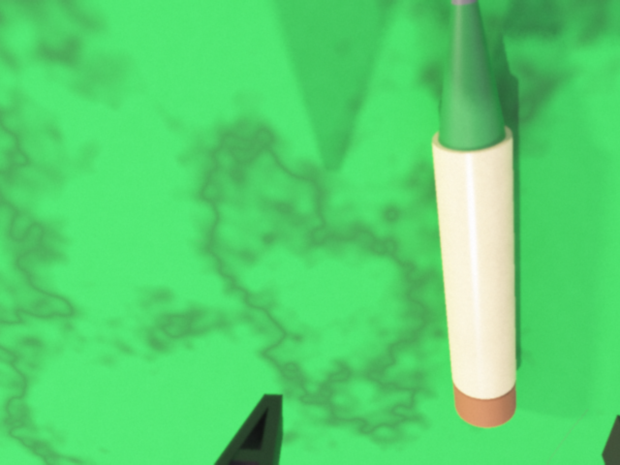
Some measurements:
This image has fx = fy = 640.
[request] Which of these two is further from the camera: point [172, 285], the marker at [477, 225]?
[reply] Point [172, 285].
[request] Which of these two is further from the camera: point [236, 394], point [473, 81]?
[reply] Point [236, 394].
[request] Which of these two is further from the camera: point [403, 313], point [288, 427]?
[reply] Point [288, 427].
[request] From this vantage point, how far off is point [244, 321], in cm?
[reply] Approximately 18 cm.
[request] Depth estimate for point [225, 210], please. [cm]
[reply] Approximately 16 cm.
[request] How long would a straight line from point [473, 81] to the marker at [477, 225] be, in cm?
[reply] Approximately 3 cm.
